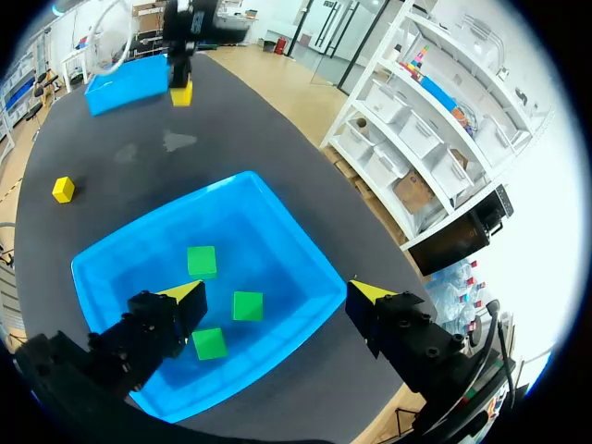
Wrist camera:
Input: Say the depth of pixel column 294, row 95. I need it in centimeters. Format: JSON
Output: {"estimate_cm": 200.0}
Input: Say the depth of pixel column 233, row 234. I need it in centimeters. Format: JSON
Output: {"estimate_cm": 24.3}
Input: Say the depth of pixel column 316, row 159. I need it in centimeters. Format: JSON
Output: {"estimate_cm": 36.7}
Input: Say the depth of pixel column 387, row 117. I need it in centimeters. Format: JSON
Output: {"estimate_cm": 105.0}
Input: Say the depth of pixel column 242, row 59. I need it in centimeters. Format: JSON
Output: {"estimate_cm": 226.3}
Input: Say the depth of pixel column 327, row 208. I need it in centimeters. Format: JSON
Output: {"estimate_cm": 31.5}
